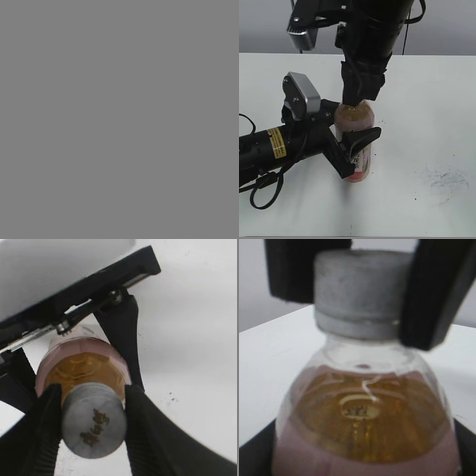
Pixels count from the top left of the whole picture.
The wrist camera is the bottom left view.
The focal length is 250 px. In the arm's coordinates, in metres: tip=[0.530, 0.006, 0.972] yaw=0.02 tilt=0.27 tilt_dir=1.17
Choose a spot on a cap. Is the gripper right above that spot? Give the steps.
Cap: at (94, 420)
Going straight down, the gripper lands at: (94, 404)
Gap right in the picture ≈ -0.002 m
Gap up in the picture ≈ 0.000 m
Picture right, in the arm's axes = (cos(yaw), sin(yaw)) = (cos(0.02), sin(0.02)) = (1.000, 0.020)
Picture up, in the arm's axes = (-sin(yaw), cos(yaw)) = (-0.020, 1.000)
Move = gap right × picture right + gap up × picture up = -0.002 × (1.000, 0.020) + 0.000 × (-0.020, 1.000) = (-0.002, 0.000) m
New position = tip + move = (0.530, 0.006) + (-0.002, 0.000) = (0.528, 0.006) m
Length of the move = √((-0.002)² + 0.000²) = 0.002 m
Lined up (within 0.02 m)? 0.002 < 0.02, so yes
